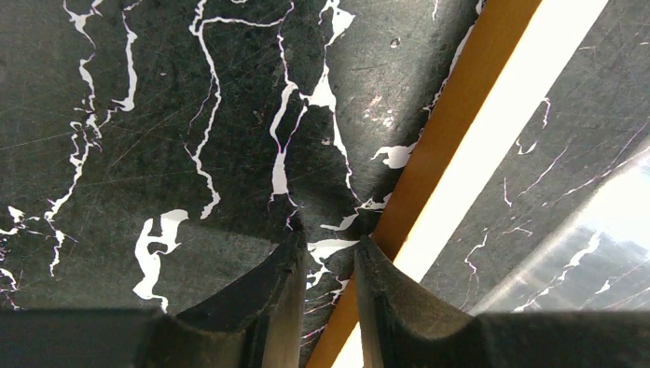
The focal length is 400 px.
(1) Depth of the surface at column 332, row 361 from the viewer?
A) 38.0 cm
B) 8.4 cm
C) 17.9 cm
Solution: C)
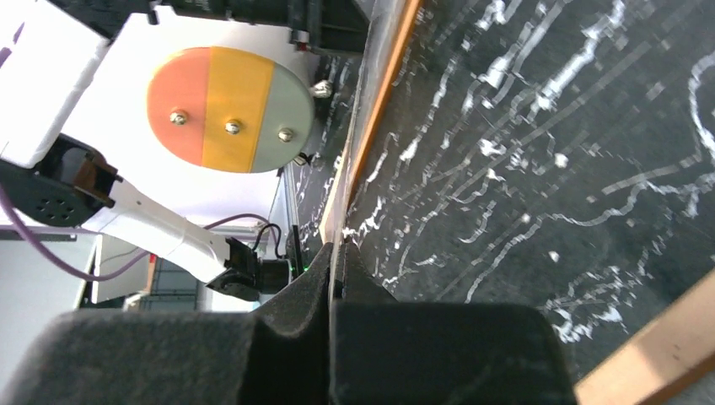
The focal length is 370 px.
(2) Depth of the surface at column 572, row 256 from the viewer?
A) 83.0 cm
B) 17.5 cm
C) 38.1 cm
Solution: B)
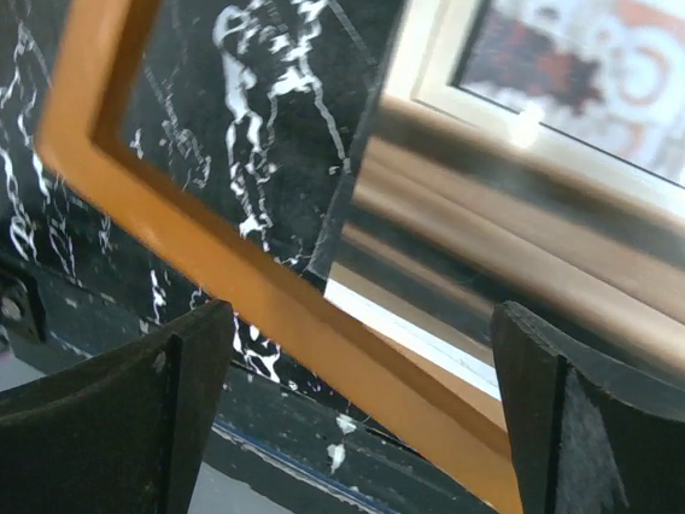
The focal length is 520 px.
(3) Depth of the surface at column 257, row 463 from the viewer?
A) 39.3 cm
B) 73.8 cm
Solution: A)
